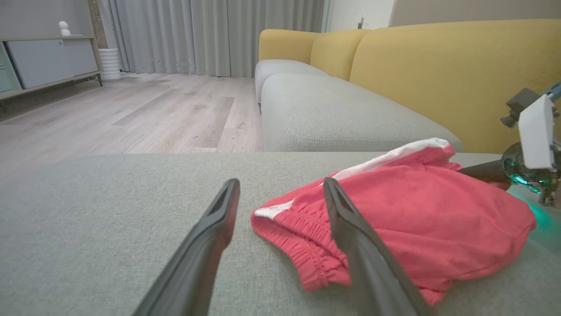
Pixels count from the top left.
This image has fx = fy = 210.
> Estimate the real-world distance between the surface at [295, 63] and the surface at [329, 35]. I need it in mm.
404 millimetres
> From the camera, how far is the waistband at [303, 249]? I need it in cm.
16 centimetres
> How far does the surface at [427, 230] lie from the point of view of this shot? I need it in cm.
18 centimetres
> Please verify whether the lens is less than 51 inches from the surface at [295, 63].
no
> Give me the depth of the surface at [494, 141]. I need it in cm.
59 centimetres
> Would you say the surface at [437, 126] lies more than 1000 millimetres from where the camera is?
no
